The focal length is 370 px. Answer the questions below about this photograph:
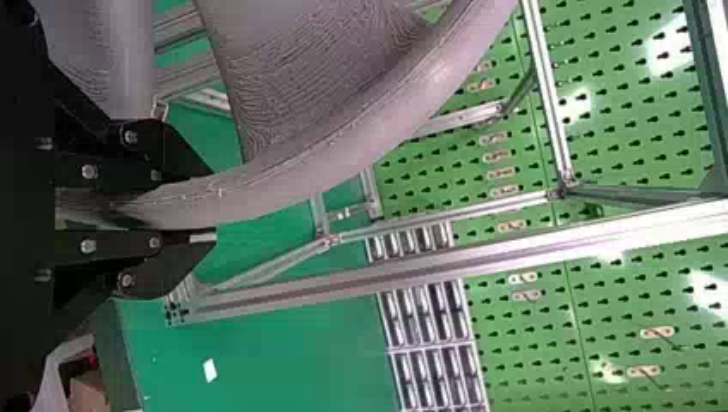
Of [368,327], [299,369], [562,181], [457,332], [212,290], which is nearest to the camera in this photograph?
[212,290]

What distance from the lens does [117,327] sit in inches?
10.90

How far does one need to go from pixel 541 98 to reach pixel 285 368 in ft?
1.82

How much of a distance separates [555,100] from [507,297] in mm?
647

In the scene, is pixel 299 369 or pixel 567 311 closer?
pixel 299 369

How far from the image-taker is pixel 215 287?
13.93 inches

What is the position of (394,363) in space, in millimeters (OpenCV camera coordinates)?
(74, 406, 976)

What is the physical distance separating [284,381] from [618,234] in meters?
0.41

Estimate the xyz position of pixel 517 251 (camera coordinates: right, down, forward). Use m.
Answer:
(0.102, 0.028, 0.248)

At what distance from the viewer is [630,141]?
954mm

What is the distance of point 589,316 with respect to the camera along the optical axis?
3.308 ft

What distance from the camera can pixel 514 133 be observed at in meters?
1.02

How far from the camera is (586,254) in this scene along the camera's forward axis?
0.24 m

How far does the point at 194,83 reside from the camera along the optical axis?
0.30 metres

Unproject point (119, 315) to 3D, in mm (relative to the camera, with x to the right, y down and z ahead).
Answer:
(-186, 80, 276)

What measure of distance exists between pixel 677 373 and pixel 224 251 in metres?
1.20

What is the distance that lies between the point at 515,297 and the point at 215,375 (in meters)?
0.90

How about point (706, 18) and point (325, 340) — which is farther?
point (325, 340)

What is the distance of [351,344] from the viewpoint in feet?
2.42

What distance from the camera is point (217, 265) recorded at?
1.292ft

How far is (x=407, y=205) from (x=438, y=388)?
503 mm

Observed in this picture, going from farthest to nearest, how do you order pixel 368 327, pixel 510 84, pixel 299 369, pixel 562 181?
pixel 510 84, pixel 368 327, pixel 562 181, pixel 299 369
